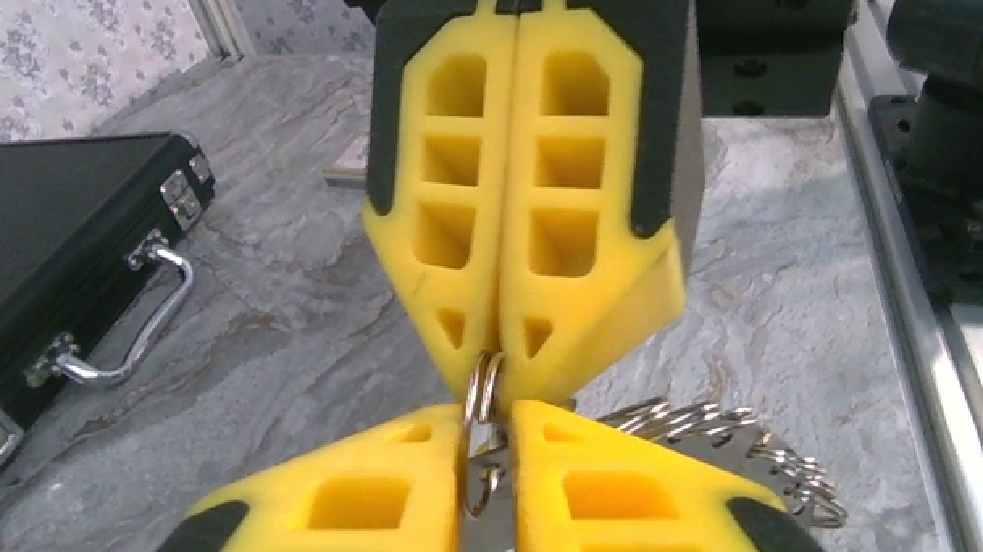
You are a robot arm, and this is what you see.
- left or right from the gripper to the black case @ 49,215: left
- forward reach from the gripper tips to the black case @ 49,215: 11.8 in
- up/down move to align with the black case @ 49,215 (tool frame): down: 4.6 in
